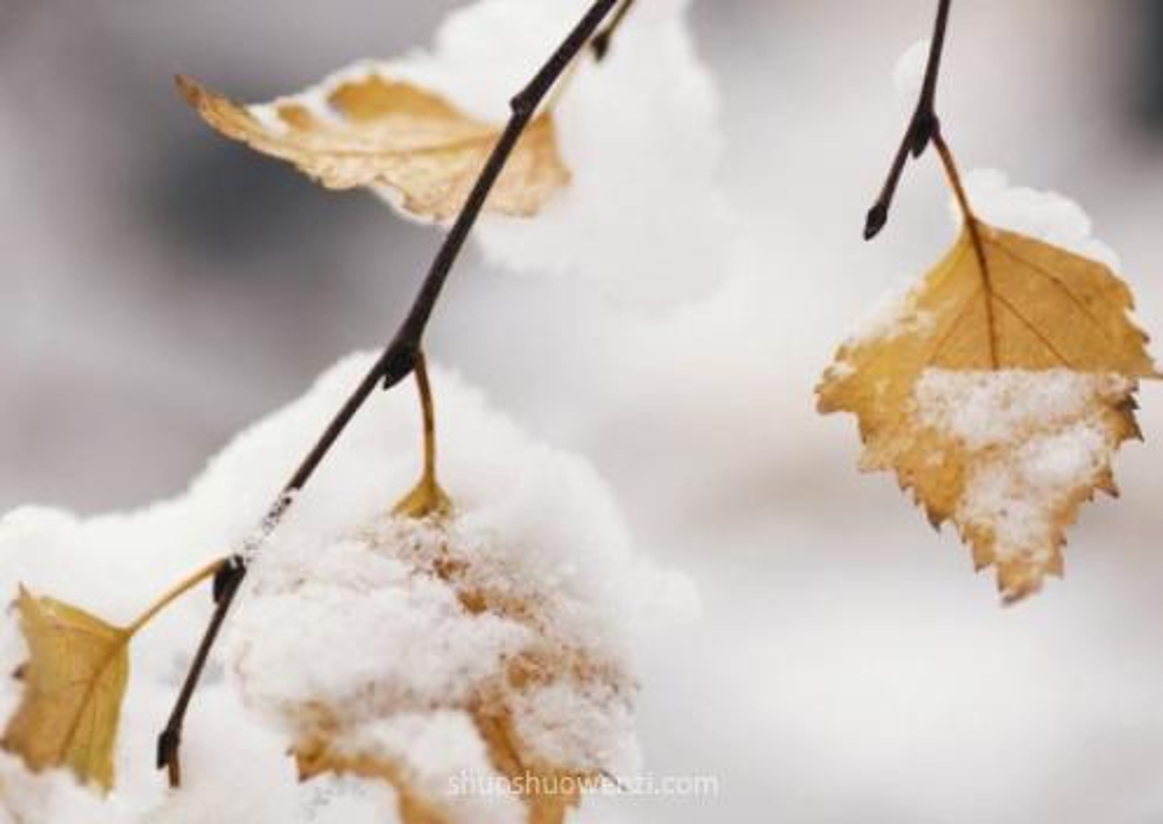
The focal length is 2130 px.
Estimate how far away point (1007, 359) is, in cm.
18.9
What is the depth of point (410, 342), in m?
0.17
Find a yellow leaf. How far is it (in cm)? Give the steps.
Location: (394, 143)
Opposite edges: (183, 92), (567, 181)
Size in pixels = √((567 - 183)² + (181 - 92)²) = 394 px
Real size ≈ 4.3 cm
Depth = focal length · real size / size in pixels = 2130 · 4.3 / 394 = 23.2 cm
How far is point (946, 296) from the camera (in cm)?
19.4
